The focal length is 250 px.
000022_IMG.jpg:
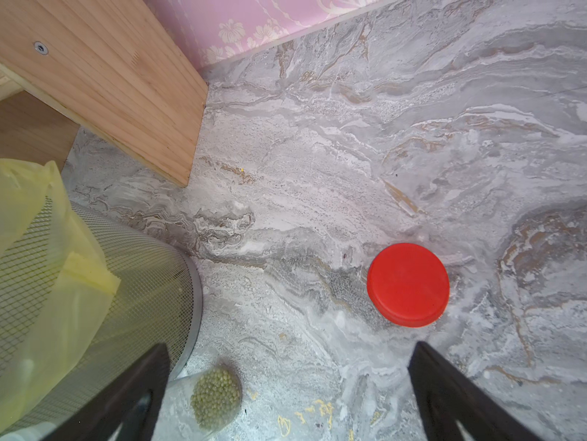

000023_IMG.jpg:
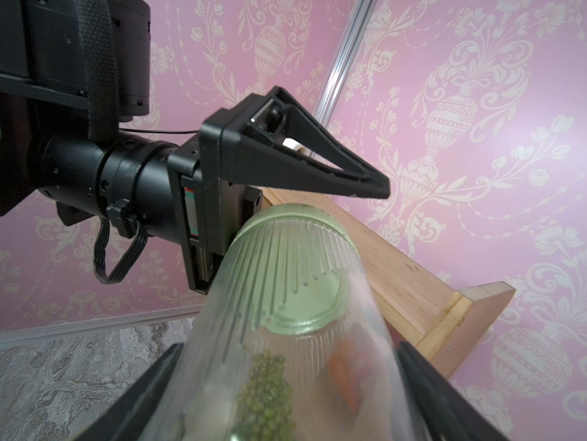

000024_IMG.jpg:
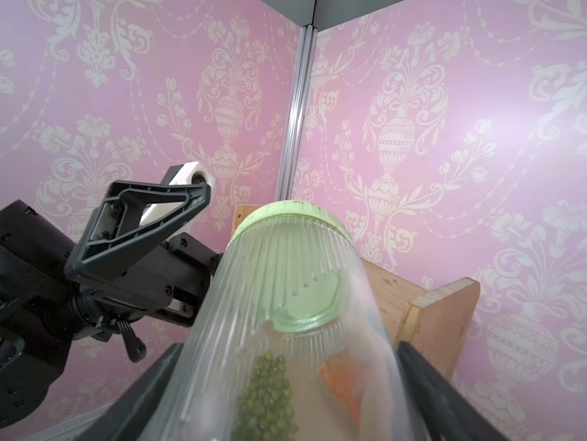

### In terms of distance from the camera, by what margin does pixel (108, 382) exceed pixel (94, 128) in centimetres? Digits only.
14.1

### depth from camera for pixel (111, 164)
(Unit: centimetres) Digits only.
50.0

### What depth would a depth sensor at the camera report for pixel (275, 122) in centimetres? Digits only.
72.5

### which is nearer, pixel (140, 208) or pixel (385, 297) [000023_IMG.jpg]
pixel (140, 208)

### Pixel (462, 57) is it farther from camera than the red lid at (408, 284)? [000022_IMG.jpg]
yes

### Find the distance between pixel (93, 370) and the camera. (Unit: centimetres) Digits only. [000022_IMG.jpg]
19.0

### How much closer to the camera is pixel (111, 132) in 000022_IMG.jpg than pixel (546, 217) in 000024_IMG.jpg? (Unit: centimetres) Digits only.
9.0

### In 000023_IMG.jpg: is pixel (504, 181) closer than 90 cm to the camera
yes

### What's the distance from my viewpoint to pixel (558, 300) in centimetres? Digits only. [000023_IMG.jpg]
36.5

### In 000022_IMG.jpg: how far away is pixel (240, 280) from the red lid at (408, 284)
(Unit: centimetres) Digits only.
19.2

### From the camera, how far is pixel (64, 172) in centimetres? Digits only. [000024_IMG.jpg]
45.6

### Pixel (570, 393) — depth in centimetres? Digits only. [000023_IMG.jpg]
35.1

